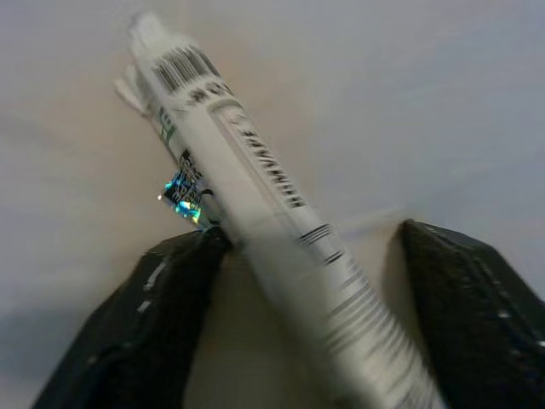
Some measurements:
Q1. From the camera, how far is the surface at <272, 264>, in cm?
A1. 8.1

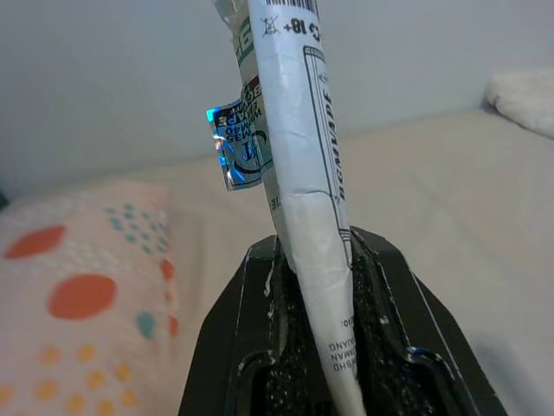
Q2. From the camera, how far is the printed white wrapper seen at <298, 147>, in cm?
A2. 6.5

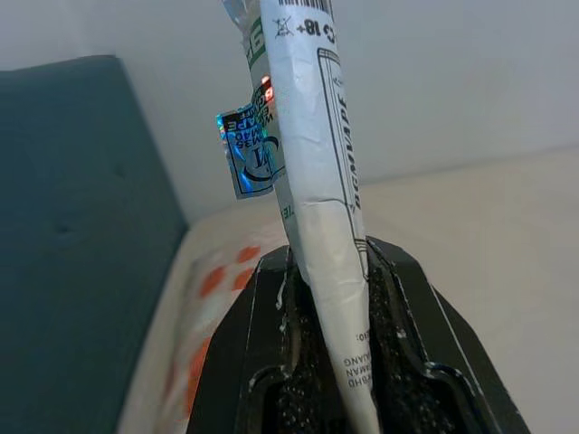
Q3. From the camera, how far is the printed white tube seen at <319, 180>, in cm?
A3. 6.5

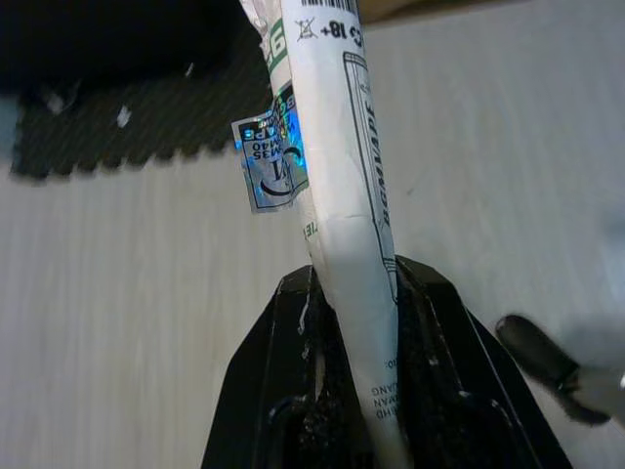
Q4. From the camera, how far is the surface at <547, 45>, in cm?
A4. 78.5

